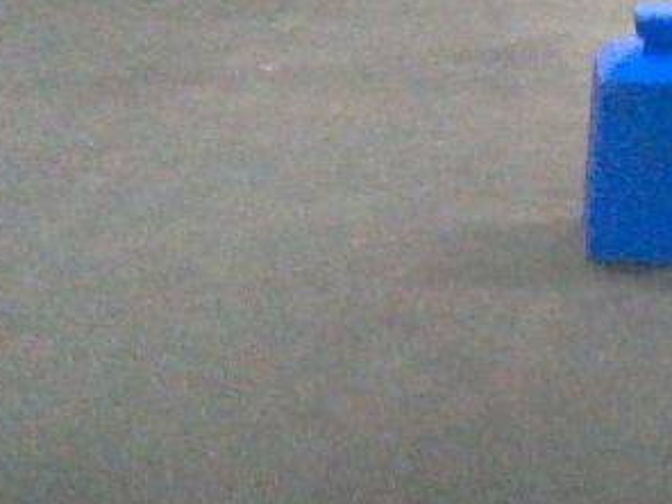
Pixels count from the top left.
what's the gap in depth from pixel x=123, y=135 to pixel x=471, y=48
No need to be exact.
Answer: 18 centimetres
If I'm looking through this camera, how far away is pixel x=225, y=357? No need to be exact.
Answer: 30 centimetres
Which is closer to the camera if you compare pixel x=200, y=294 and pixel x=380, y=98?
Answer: Pixel x=200, y=294
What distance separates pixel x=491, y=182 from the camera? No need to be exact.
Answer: 44 centimetres
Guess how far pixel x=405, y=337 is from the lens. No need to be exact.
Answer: 31 centimetres
